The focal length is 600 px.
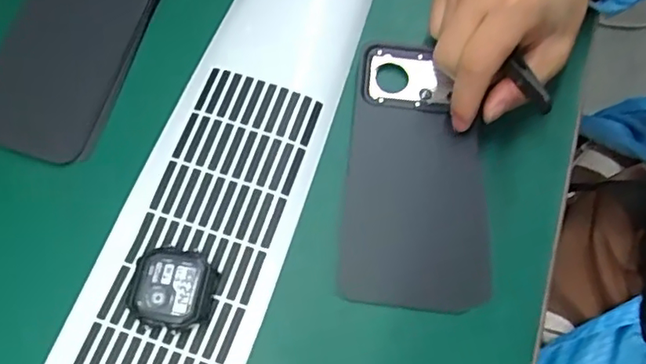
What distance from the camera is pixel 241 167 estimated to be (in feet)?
1.096

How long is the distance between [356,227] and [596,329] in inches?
8.64

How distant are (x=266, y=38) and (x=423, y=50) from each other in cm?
9.4

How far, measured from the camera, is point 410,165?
1.131 feet

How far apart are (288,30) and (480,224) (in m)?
0.162

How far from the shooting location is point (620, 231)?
0.443 meters

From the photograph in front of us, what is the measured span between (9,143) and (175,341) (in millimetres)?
151

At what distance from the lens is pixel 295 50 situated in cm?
35.7

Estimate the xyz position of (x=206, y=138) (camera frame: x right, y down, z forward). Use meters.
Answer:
(-0.066, -0.025, 0.340)

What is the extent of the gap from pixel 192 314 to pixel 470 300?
5.71 inches

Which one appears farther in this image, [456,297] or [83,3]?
[83,3]

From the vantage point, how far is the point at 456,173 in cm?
34.4

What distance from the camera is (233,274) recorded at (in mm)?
317

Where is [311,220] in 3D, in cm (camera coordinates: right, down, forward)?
(-0.6, 2.1, 32.9)

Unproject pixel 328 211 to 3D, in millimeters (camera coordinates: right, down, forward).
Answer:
(3, 16, 333)

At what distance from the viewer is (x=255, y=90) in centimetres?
34.8

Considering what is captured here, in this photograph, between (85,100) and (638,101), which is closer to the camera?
(85,100)

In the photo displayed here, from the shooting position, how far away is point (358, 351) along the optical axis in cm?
30.6

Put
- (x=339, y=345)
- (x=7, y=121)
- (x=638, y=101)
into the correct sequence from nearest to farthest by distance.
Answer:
(x=339, y=345) < (x=7, y=121) < (x=638, y=101)

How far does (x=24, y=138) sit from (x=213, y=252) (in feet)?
0.429

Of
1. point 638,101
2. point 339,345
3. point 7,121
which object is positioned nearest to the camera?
point 339,345

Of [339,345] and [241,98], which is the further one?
[241,98]

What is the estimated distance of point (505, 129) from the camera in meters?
0.348
